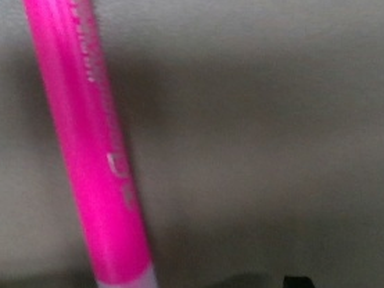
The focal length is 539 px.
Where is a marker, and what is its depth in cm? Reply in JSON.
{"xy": [79, 108], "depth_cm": 12.7}
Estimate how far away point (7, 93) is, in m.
0.14
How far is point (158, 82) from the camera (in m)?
0.14
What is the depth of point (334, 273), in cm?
15.2
